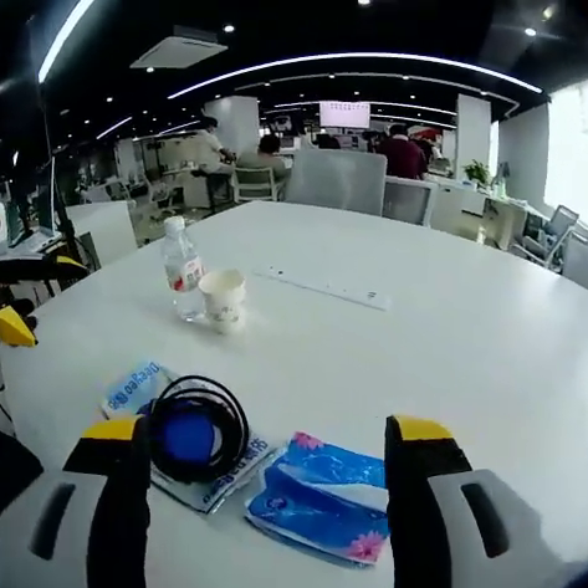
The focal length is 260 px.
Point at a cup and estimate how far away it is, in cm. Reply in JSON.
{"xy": [223, 289], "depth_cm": 40.5}
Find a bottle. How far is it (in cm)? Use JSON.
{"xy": [182, 260], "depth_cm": 39.0}
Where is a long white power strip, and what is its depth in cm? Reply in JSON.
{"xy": [367, 297], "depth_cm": 48.1}
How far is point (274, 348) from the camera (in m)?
0.388
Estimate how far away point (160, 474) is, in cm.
22.6
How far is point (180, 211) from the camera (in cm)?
414.4
